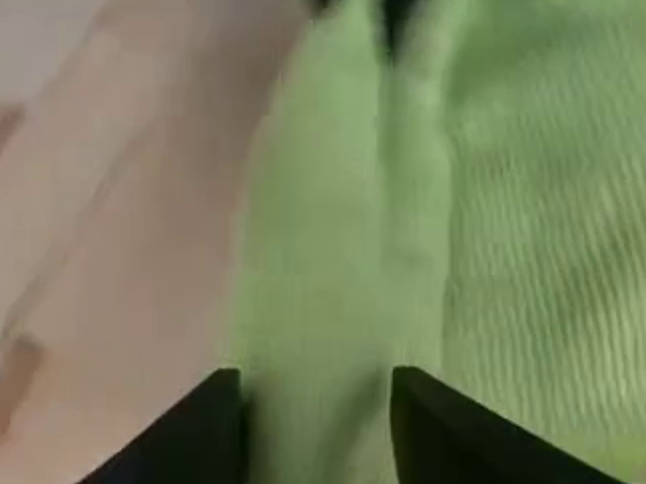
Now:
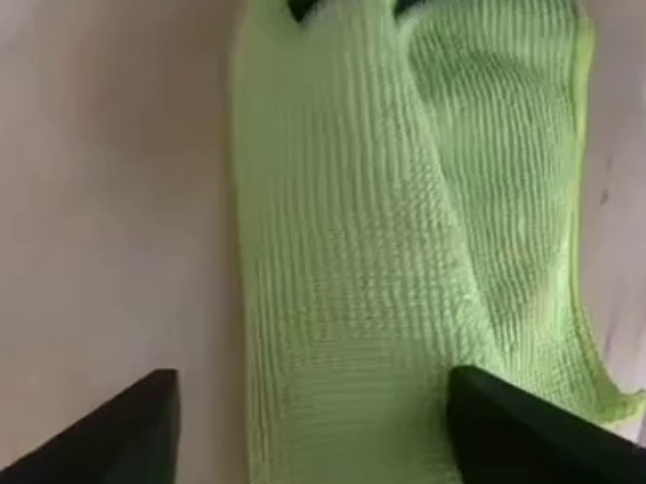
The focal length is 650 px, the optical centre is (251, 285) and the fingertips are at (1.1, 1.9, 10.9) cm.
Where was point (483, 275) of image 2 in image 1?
[546, 262]
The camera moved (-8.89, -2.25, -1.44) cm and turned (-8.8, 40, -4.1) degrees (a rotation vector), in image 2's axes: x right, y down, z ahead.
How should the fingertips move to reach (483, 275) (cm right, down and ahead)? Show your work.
Same point in image 1: (546, 262)
Lens distortion: small
Without the rotation = (546, 262) rotated by (8.8, -40, 4.1) degrees = (75, 165)
Parallax in x = 75 - 483 = -408 px
Pixels from centre = 75 - 251 = -176 px
Depth = (focal length * move right - pixels from centre * move ahead) / parallax = (650 * (-8.89) - (-176) * (-1.44)) / (-408) = (-5778.5 - 253.44) / (-408) = -6031.94 / (-408) = 14.8 cm
Right of the camera = (x - centre x) * depth / focal length = (483 - 251) * 14.8 / 650 = 5.3 cm
Down from the camera = (y - centre y) * depth / focal length = (275 - 285) * 14.8 / 650 = -0.2 cm
From the fingertips = (right, down, depth) - fingertips = (5.3, -0.2, 14.8) - (1.1, 1.9, 10.9) = (4.2, -2.1, 3.9) cm
Between the fingers? no
